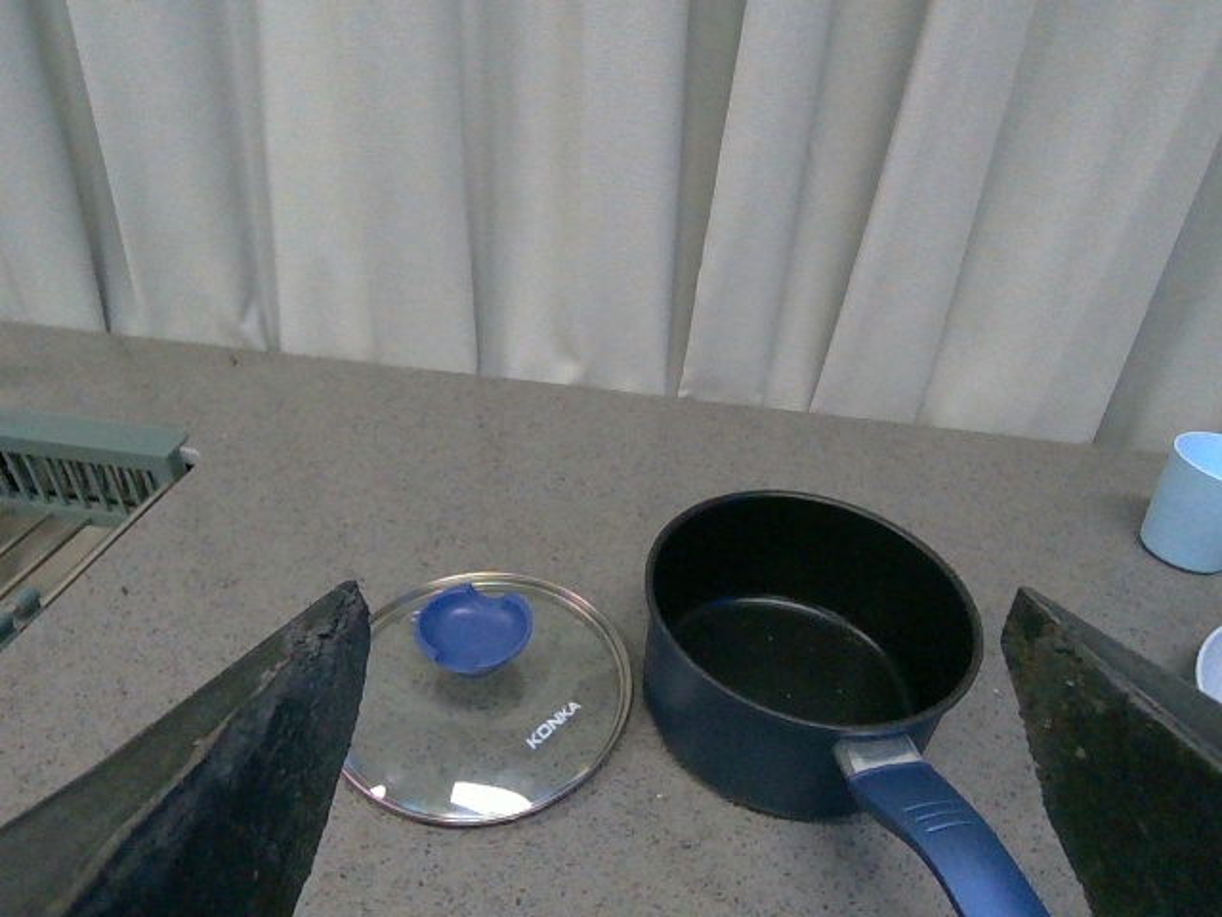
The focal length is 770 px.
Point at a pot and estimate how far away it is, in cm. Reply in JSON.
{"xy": [812, 648], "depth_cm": 46.2}
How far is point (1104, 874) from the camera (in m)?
0.081
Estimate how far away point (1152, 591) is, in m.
0.541
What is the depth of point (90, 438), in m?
0.617
